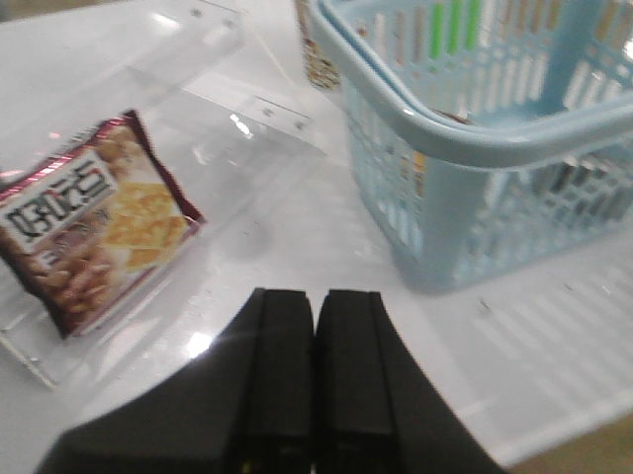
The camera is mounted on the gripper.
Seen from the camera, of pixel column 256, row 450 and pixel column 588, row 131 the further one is pixel column 588, row 131.
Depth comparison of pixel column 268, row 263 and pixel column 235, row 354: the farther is pixel column 268, row 263.
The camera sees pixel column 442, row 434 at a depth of 0.071 meters.
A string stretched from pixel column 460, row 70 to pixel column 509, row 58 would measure 0.058 meters.
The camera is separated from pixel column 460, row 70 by 0.475 meters.
